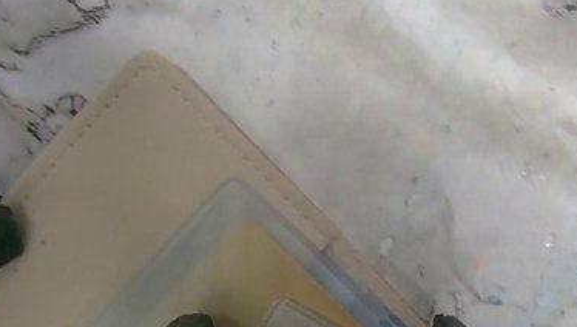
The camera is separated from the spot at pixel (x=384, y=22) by 149 millimeters.
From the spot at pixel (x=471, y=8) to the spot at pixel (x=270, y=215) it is 63 millimeters.
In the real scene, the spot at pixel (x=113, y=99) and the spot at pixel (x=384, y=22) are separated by 63 millimeters, point to point.
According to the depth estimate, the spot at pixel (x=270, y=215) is 154 millimeters from the camera.
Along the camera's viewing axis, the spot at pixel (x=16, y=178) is 164 millimeters out.
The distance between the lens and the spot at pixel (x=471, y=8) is 146 millimeters.
